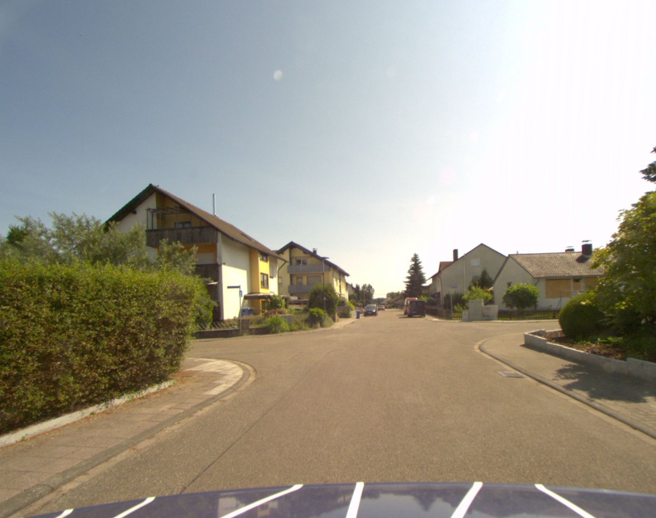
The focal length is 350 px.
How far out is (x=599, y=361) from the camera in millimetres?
7082

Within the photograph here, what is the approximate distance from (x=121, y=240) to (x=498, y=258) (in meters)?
51.7

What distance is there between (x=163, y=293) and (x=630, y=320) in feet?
35.6

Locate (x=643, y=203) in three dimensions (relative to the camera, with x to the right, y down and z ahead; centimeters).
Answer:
(675, -119, 706)

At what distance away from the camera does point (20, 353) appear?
4.36 m

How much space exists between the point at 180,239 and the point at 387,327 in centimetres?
1639

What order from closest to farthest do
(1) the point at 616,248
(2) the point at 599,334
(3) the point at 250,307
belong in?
(1) the point at 616,248, (2) the point at 599,334, (3) the point at 250,307

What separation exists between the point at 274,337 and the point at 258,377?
11.7 m

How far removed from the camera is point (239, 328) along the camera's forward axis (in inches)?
845

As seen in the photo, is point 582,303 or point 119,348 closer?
point 119,348

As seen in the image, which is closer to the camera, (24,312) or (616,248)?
(24,312)

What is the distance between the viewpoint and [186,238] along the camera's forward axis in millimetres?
27138

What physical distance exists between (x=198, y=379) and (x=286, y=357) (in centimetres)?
371

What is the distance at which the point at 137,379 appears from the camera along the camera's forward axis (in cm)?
621

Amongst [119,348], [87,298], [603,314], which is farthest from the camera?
[603,314]

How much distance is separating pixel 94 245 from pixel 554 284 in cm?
3203

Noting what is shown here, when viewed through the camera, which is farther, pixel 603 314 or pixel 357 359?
pixel 357 359

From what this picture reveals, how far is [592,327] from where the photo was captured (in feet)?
30.4

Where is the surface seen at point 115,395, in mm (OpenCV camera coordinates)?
(-3408, 2240, 5745)

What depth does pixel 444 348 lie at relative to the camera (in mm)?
11910

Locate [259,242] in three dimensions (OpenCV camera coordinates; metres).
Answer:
(-7.10, -1.48, 39.30)

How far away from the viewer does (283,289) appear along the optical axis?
165 feet

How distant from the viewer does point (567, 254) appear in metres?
32.5
